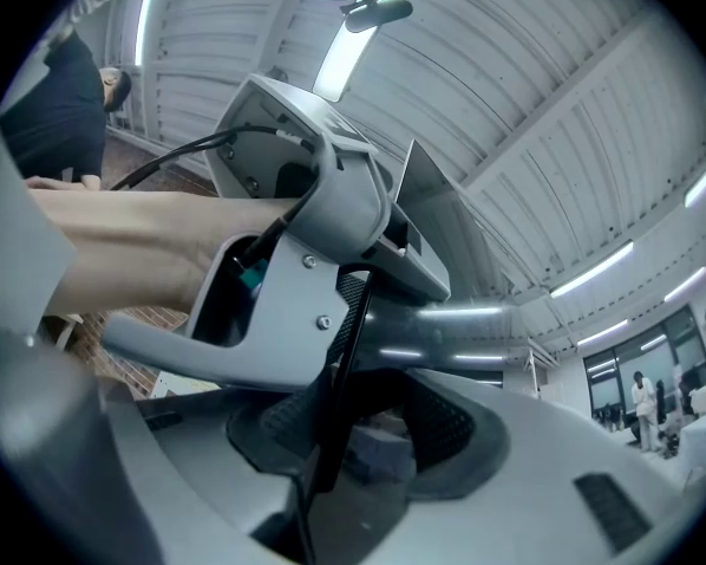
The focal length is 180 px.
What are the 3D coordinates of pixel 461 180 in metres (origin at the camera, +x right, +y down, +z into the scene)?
(0.958, -0.928, 1.312)

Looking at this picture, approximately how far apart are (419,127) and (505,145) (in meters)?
0.688

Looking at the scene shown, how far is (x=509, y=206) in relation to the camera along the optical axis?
1293 mm

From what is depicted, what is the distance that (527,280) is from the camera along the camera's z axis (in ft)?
6.015

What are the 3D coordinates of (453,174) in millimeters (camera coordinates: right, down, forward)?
(881, -967, 1299)

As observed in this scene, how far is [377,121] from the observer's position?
115.5 cm

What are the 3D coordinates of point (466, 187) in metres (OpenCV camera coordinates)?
(0.915, -0.781, 1.186)

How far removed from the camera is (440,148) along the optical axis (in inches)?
46.11

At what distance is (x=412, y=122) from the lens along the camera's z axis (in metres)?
1.084

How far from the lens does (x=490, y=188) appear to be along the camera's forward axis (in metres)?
1.256

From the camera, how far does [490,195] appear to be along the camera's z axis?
4.272 ft

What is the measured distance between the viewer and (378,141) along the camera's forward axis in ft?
4.214

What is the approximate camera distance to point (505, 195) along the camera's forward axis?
4.058 feet
